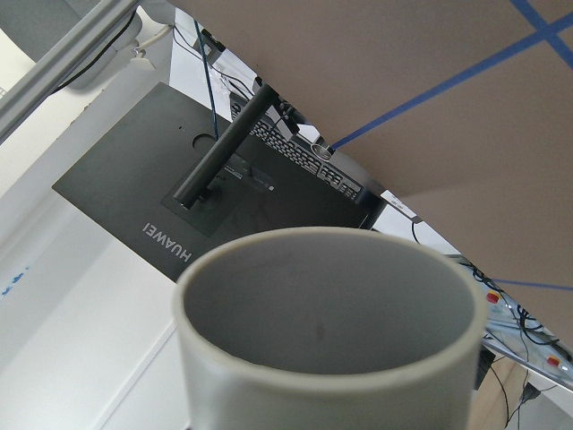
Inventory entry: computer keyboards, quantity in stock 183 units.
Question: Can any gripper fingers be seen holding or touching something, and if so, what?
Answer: No gripper fingers can be clearly seen, so a grip on anything can't be confirmed.

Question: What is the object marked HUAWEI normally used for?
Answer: It is used to display images and text from a computer.

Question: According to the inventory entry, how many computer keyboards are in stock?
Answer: 183 units

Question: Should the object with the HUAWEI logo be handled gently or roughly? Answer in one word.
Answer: Gently

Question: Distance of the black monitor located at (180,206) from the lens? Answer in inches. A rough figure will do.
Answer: 29 inches.

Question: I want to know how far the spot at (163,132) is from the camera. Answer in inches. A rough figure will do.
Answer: 31 inches.

